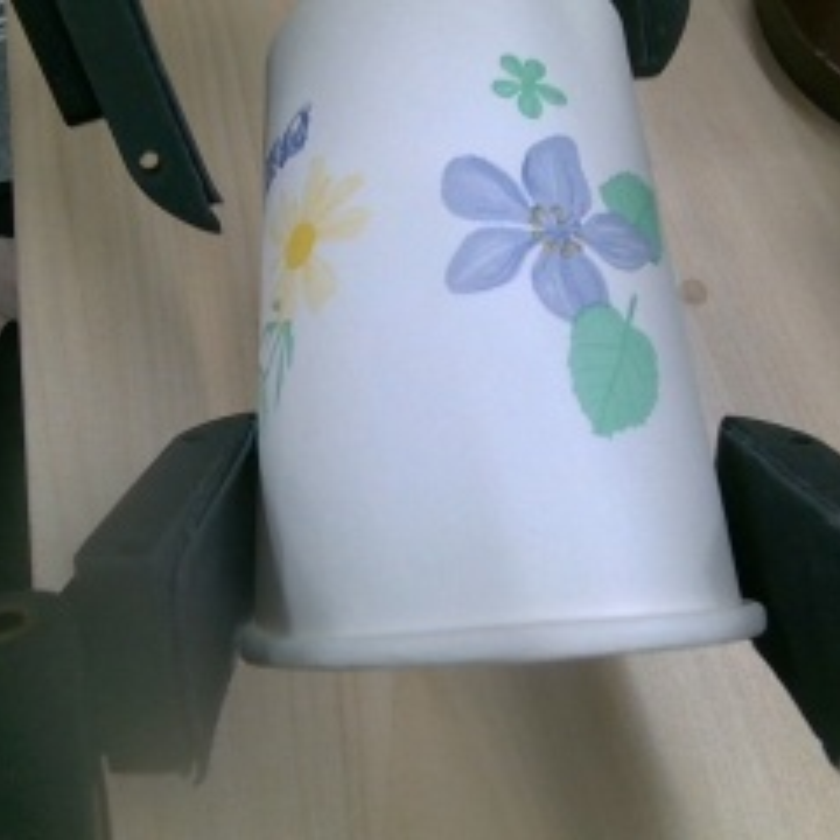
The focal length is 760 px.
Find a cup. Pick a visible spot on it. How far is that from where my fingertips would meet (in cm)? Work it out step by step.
Where the fingertips would meet: at (482, 463), depth ≈ 11.2 cm
Cup: at (470, 351), depth ≈ 6.5 cm
Ahead = object depth - fingertip depth = 6.5 - 11.2 = -4.7 cm
Right of the fingertips ≈ -0.5 cm
Down from the fingertips ≈ -1.2 cm
Straight-line distance = √(ahead² + right² + down²) = √((-4.7)² + (-0.5)² + (-1.2)²) = 4.9 cm
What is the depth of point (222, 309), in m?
0.176
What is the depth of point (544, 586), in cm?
6.0
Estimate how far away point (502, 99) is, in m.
0.073
